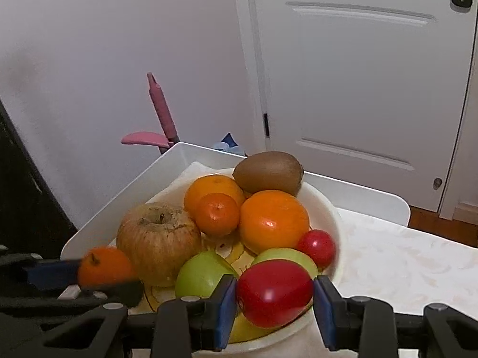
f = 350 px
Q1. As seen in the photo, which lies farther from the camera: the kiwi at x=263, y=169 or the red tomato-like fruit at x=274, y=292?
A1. kiwi

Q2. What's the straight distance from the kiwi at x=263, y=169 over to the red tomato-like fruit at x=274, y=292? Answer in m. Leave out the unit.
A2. 0.190

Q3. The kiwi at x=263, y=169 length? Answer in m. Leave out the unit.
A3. 0.064

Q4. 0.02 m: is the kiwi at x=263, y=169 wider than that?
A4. yes

